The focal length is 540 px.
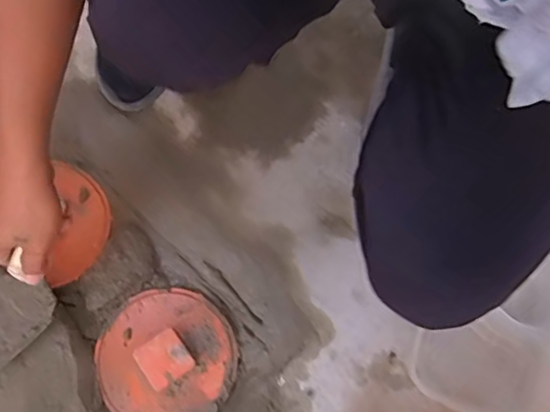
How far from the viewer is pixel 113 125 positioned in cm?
71.5

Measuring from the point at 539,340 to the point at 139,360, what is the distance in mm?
475

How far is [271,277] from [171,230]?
0.140m

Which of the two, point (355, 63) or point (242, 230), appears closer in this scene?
point (242, 230)

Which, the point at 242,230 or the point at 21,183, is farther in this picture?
the point at 242,230

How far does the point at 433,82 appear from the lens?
0.415 m

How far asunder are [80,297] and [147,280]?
3.47 inches

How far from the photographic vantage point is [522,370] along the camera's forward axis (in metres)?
0.642

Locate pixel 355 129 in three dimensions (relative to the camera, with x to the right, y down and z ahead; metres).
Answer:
(0.107, -0.103, 0.744)

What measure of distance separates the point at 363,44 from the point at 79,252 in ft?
1.622

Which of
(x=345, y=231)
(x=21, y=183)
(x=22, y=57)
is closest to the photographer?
(x=22, y=57)

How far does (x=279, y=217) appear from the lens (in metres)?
0.696

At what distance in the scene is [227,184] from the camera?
699 mm

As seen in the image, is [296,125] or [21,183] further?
[296,125]

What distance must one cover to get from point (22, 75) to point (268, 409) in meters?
0.443

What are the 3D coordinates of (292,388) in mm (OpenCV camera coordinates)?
(20, 216, 629)

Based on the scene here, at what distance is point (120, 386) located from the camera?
633mm

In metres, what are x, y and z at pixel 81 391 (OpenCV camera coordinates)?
(-0.231, 0.221, 0.614)

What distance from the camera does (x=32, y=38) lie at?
399 mm

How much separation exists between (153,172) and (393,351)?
0.374m

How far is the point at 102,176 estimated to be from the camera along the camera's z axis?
67.0 cm

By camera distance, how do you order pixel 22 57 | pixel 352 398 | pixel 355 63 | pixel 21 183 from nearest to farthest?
pixel 22 57, pixel 21 183, pixel 352 398, pixel 355 63

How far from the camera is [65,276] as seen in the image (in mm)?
650
